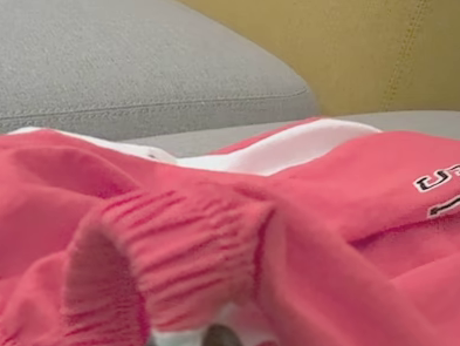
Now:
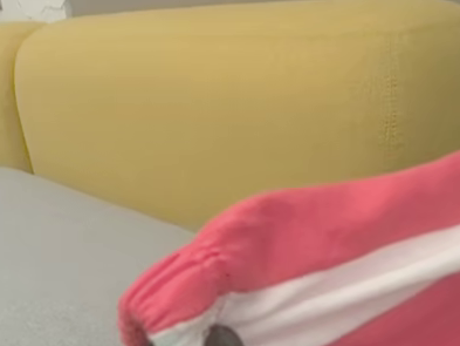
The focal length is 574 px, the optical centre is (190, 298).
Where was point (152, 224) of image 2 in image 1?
out of view
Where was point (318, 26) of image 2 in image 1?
out of view
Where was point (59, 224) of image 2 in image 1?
out of view
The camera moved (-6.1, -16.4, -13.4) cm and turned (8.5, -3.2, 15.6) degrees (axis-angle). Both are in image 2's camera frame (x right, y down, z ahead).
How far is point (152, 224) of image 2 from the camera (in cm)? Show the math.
Same point in image 1: out of view, so can't triangulate
Depth: about 102.3 cm
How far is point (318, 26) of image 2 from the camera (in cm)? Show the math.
Same point in image 1: out of view, so can't triangulate
Depth: about 76.6 cm
